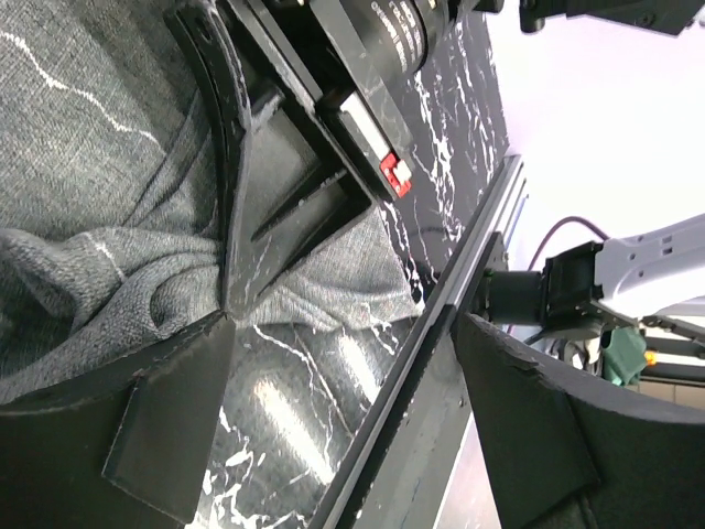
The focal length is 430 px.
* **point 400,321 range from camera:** 35 cm
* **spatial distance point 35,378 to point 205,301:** 6 cm
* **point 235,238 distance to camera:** 17 cm
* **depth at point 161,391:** 9 cm
